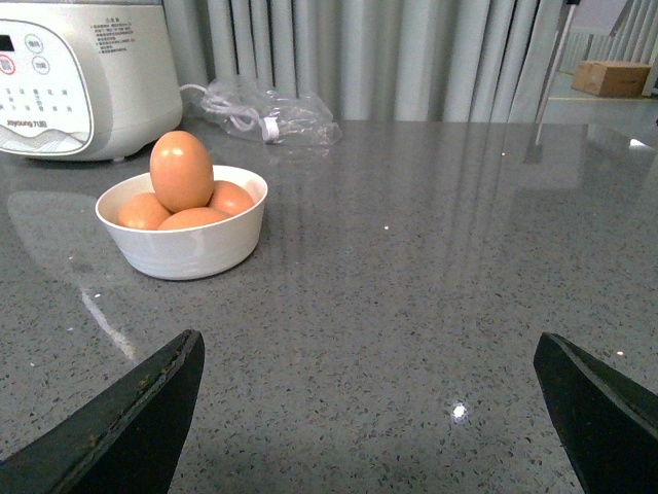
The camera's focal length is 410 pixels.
Determine whether the egg @ (181, 165) is wider than 7.7 centimeters. Write 1 for yes and 0 for no.
=> 0
How much distance separates the camera from the bowl?
=> Approximately 26.3 centimeters
